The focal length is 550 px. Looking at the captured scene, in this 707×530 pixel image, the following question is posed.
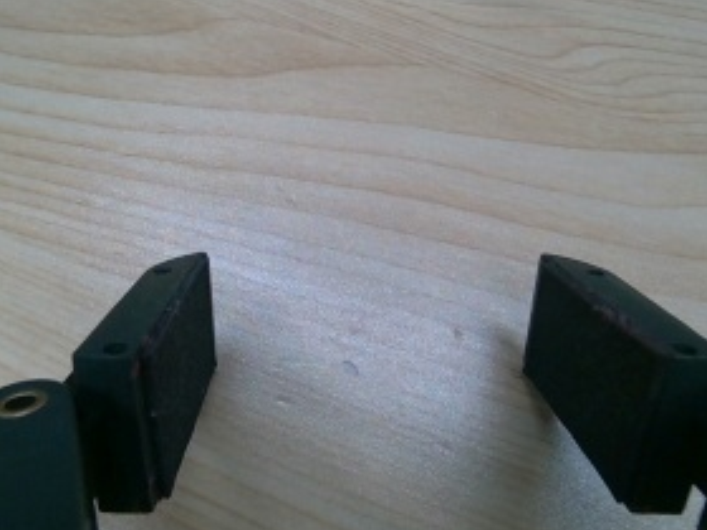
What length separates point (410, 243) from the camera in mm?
119

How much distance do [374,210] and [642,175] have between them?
0.064m

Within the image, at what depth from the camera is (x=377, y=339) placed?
10.8 centimetres

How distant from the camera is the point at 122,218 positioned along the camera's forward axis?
0.392ft

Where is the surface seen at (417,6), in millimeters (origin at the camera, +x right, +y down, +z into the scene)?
(18, -74, 160)

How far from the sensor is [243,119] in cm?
13.5

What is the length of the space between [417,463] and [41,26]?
0.497ft

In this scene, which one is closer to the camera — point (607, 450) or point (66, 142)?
point (607, 450)

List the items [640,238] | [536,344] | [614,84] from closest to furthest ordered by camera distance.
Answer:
[536,344], [640,238], [614,84]

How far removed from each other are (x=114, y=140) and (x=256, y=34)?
0.164 ft

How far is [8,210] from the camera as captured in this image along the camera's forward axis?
11.9cm

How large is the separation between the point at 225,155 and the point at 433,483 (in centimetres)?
8.5

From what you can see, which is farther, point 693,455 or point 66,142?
point 66,142

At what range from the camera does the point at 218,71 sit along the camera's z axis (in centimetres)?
14.3

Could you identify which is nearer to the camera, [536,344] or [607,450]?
[607,450]

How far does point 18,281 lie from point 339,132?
0.258 ft

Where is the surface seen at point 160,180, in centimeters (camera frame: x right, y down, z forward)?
(-4.5, -2.0, 12.5)

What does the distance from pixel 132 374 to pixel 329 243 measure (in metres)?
0.064

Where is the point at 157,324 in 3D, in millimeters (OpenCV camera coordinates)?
(-24, 7, 67)

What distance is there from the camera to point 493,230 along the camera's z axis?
0.399 feet

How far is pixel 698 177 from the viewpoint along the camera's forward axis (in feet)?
0.433

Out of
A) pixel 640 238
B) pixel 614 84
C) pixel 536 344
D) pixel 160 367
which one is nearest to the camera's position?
pixel 160 367

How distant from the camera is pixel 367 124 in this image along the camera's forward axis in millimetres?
136
